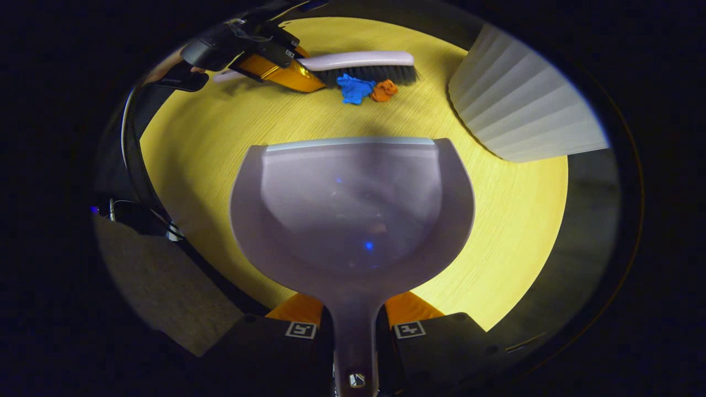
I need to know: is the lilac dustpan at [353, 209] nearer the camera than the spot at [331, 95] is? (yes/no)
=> Yes
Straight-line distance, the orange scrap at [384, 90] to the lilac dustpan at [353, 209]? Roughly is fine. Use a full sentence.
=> The estimated distance from the lilac dustpan at [353, 209] to the orange scrap at [384, 90] is 7 in.
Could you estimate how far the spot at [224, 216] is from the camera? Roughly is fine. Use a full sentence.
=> In camera coordinates, the spot at [224, 216] has a depth of 7 in.
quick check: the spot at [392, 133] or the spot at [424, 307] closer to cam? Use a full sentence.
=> Between the spot at [424, 307] and the spot at [392, 133], the nearer to the camera turns out to be the spot at [424, 307].
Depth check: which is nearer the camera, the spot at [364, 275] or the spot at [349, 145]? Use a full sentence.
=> Looking at the spot at [364, 275] and the spot at [349, 145], the camera sits closer to the spot at [364, 275].
